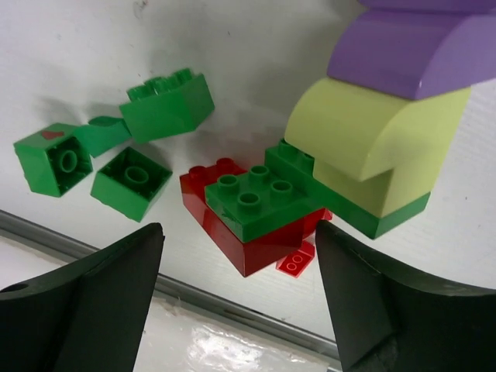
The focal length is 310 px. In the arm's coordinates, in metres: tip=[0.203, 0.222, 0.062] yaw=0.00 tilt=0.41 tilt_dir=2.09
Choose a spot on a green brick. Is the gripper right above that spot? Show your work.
Green brick: at (56, 162)
Spot straight below the gripper: (238, 227)
Offset right in the image ≈ -0.109 m
Offset up in the image ≈ 0.020 m
Image right, in the arm's axes = (cos(yaw), sin(yaw)) = (cos(0.00), sin(0.00)) = (1.000, 0.000)
Image up, in the arm's axes = (-sin(yaw), cos(yaw)) = (0.000, 1.000)
Move = offset right · image right + offset up · image up = -0.109 · (1.000, 0.000) + 0.020 · (0.000, 1.000) = (-0.109, 0.020) m
Goal = tip + move = (0.203, 0.222) + (-0.109, 0.020) = (0.094, 0.242) m
Length of the move = √((-0.109)² + 0.020²) = 0.111 m
Lined up (within 0.02 m)? 0.111 ≥ 0.02, so no
